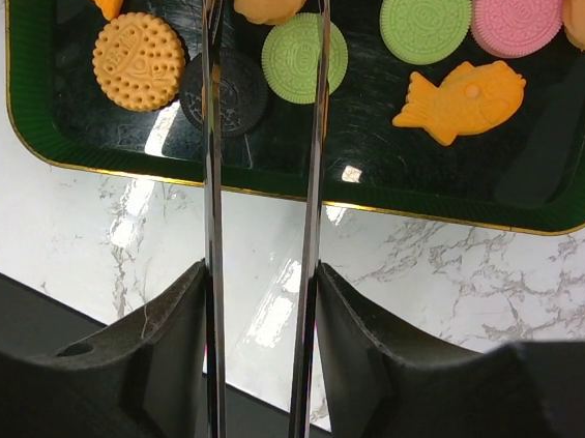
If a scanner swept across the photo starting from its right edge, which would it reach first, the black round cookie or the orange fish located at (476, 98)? The orange fish
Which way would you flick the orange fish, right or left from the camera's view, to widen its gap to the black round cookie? Right
